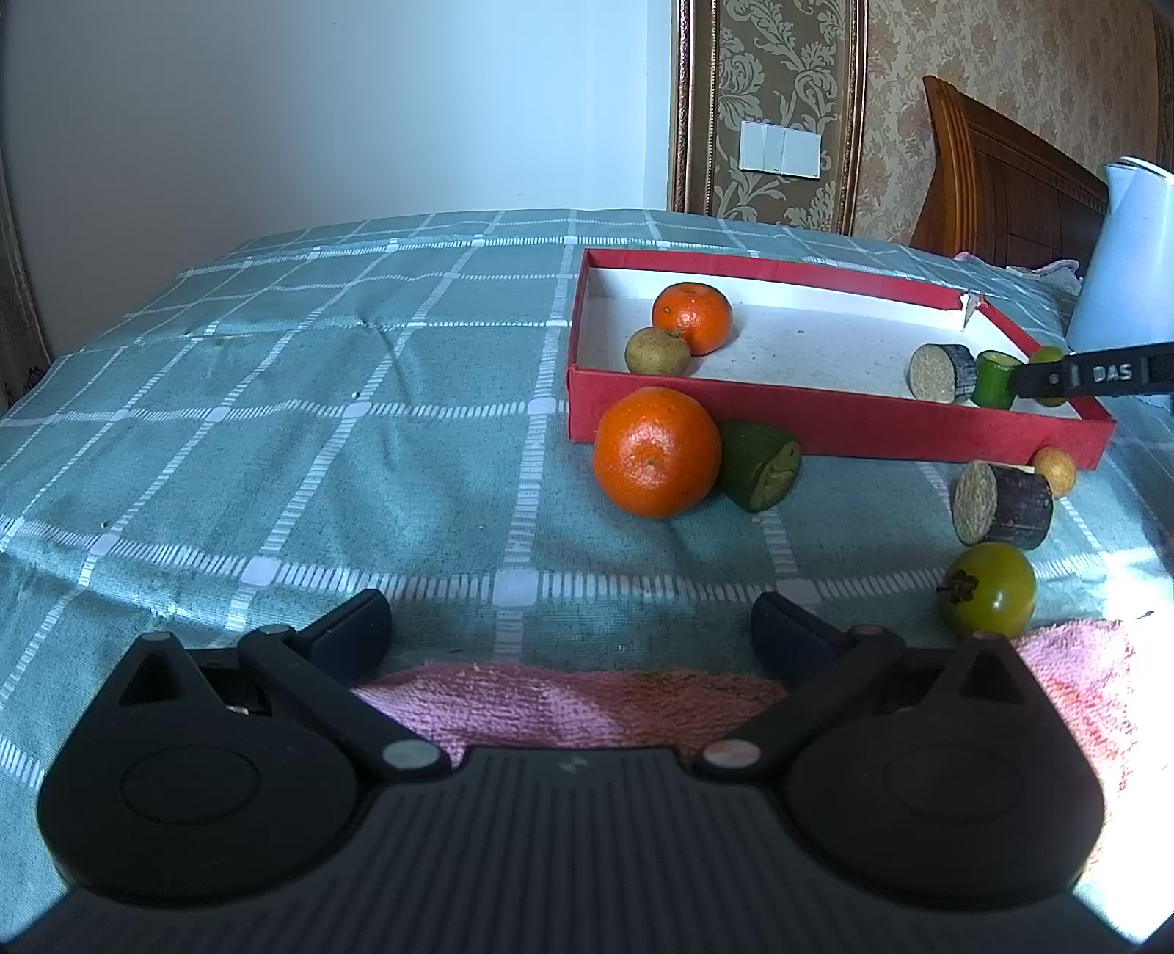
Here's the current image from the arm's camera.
Does moving the orange at (x=658, y=445) leftward, as the camera sees it, eat into the gap between it and the brighter green tomato at (x=988, y=588)? -> no
Assuming the lens faces south, is the orange at (x=658, y=445) east or west of the brighter green tomato at (x=988, y=588)? -> east
